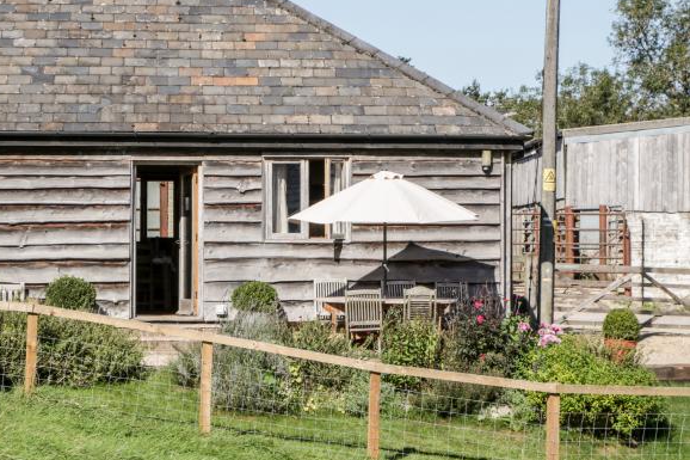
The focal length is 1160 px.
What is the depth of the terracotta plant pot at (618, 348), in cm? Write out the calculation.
Edge pixels: (604, 348), (636, 348)
Real span ≈ 34.3 cm
Span in the image = 636 - 604 = 32 px
Distance from the camera = focal length * real span / span in the image = 1160 * 34.3 / 32 = 1243.4 cm
